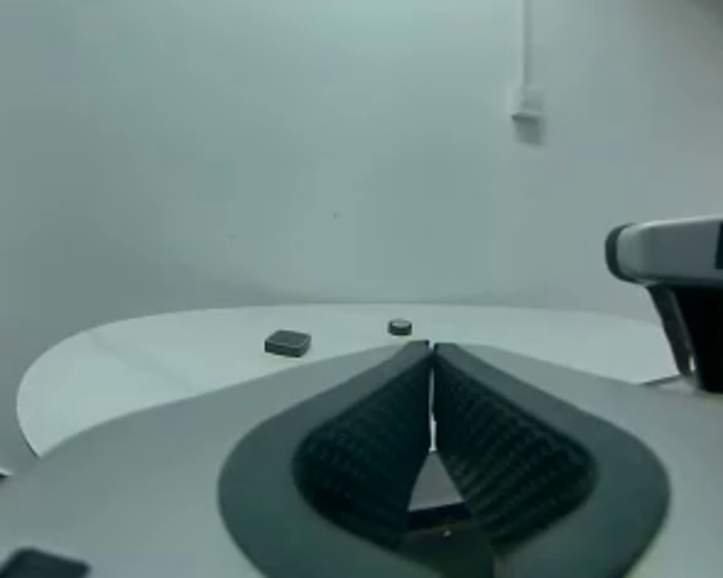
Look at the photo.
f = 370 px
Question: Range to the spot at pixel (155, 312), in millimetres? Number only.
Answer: 936

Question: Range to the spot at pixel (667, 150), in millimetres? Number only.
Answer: 1025

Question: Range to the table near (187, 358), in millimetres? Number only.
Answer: 622

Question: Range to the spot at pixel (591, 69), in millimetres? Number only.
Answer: 907

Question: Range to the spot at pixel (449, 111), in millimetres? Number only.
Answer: 890

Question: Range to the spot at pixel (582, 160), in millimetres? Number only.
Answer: 980

